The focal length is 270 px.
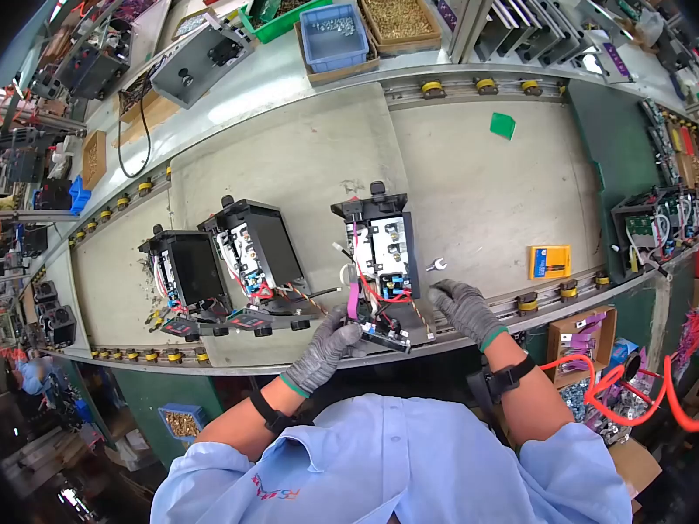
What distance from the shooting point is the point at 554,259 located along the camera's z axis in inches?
21.26

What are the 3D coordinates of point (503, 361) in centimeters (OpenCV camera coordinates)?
(22.7, 14.7, 32.9)

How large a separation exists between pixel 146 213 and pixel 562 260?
1.261 meters

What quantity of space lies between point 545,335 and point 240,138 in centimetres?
89.2

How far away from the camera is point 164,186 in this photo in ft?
2.231

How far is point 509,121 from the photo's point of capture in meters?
0.523

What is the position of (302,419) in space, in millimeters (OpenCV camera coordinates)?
(-82, 271, 400)

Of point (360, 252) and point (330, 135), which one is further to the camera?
point (330, 135)

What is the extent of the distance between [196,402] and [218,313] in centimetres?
35.0

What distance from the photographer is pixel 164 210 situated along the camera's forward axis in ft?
2.299

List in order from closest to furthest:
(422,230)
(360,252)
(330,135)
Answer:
(360,252)
(330,135)
(422,230)

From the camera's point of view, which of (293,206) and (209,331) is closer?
(293,206)

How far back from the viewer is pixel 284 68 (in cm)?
52.9

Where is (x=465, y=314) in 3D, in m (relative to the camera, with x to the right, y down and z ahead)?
(0.182, 0.083, 0.387)

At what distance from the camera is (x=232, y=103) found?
55.5 cm

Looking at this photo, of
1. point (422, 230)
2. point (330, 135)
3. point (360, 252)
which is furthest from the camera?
point (422, 230)

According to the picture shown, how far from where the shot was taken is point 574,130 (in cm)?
49.3

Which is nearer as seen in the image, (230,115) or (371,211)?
(371,211)

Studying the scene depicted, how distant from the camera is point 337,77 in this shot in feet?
1.606

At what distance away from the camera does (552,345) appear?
47.6 cm

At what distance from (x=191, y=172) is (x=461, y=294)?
69.5 centimetres

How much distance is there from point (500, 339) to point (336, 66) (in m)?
0.615

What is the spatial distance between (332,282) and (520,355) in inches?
15.28
